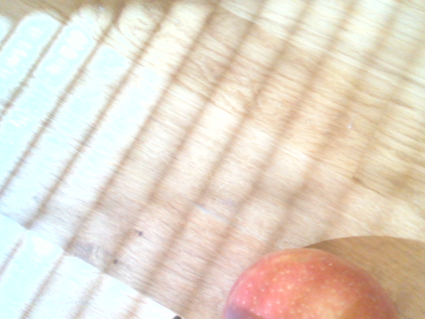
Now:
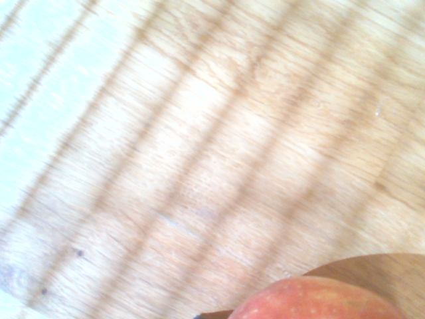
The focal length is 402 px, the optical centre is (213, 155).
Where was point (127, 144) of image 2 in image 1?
[169, 155]
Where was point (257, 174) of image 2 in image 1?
[265, 173]
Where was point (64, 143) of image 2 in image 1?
[124, 156]
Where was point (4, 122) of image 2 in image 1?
[81, 142]
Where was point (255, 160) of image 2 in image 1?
[262, 163]
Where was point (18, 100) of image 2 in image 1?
[90, 126]
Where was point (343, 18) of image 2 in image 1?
[318, 60]
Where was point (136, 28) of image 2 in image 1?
[170, 74]
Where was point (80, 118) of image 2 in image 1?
[135, 138]
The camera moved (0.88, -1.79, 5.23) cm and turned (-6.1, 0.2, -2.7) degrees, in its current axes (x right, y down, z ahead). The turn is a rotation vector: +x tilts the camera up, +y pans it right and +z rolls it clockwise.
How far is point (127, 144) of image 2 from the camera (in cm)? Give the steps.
Same point in image 1: (169, 155)
Lens distortion: small
Corrected for the turn = (169, 155) rotated by (6.1, -0.2, 2.7) degrees = (168, 110)
Parallax in x = 168 - 127 = 41 px
Pixels from centre = 168 - 213 = -45 px
Depth = (focal length * move right - pixels from centre * move ahead) / parallax = (402 * 0.88 - (-45) * 5.23) / 41 = (353.76 - (-235.35)) / 41 = 589.11 / 41 = 14.4 cm
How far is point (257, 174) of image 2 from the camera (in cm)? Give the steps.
Same point in image 1: (265, 173)
Lens distortion: small
Corrected for the turn = (265, 173) rotated by (6.1, -0.2, 2.7) degrees = (264, 133)
Parallax in y = 133 - 174 = -41 px
Pixels from centre = 133 - 155 = -22 px
Depth = (focal length * move down - pixels from centre * move ahead) / parallax = (402 * (-1.79) - (-22) * 5.23) / (-41) = (-719.58 - (-115.06)) / (-41) = -604.52 / (-41) = 14.7 cm
